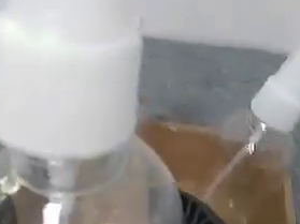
The nearer to the camera, of point column 69, row 42 and point column 168, row 91, is point column 69, row 42.
Of the pair point column 75, row 170 and point column 161, row 102, the one farther out is point column 161, row 102.
From where the picture was taken, point column 172, row 86 is about 41 centimetres away.
Point column 178, row 162 lies at roughly 33 centimetres from the camera.
